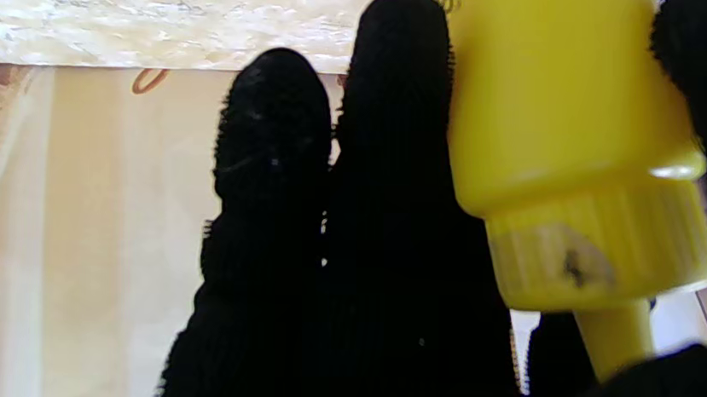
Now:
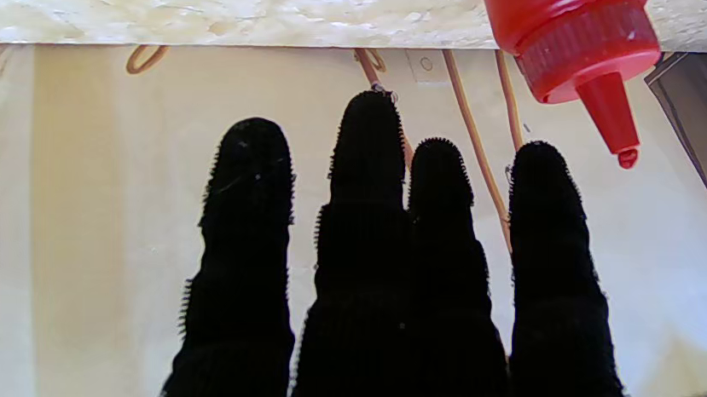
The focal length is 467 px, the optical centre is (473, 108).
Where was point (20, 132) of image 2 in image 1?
[39, 142]
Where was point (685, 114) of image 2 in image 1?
hidden
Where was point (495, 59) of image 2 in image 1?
hidden
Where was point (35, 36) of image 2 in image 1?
[56, 60]
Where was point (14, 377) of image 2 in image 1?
[23, 349]
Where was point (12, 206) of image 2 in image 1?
[29, 206]
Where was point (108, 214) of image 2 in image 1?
[109, 215]
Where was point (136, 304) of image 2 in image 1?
[127, 294]
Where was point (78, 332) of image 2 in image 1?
[77, 315]
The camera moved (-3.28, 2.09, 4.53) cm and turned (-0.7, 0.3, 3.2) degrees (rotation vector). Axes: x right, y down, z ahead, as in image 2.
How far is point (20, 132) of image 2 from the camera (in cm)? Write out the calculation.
In image 1: (39, 142)
Lens distortion: too large to triangulate
Depth ≈ 25.0 cm
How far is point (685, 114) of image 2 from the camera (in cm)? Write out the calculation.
In image 1: hidden, so can't triangulate
Depth ≈ 62.5 cm
